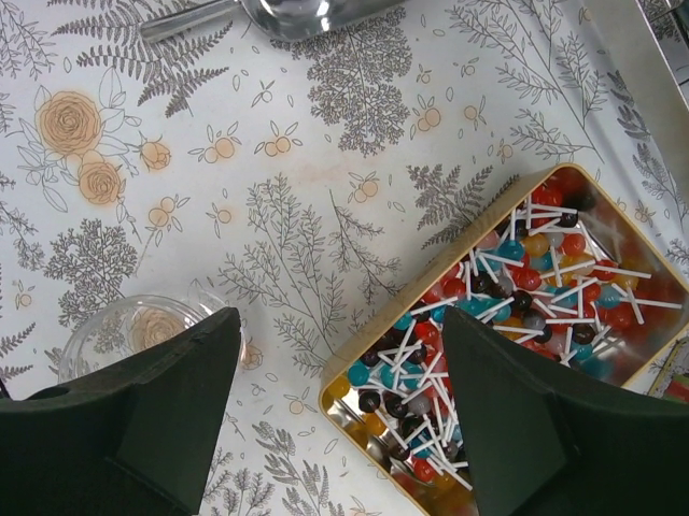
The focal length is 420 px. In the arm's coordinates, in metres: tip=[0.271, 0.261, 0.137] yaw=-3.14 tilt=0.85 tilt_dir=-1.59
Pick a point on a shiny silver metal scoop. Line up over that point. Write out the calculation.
Shiny silver metal scoop: pixel (287, 20)
Going straight down, the gripper lands at: (339, 288)
Error right in the image ≈ -0.032 m
Error up in the image ≈ 0.166 m
Image right, in the arm's axes = (cos(yaw), sin(yaw)) = (cos(-3.14), sin(-3.14)) = (-1.000, -0.002)
Image up, in the arm's axes = (-sin(yaw), cos(yaw)) = (0.002, -1.000)
Move = error right × image right + error up × image up = -0.032 × (-1.000, -0.002) + 0.166 × (0.002, -1.000) = (0.032, -0.166) m
Goal = tip + move = (0.271, 0.261) + (0.032, -0.166) = (0.303, 0.095) m
Length of the move = √(0.032² + (-0.166)²) = 0.169 m
Lined up already (within 0.02 m)? 0.169 ≥ 0.02, so no
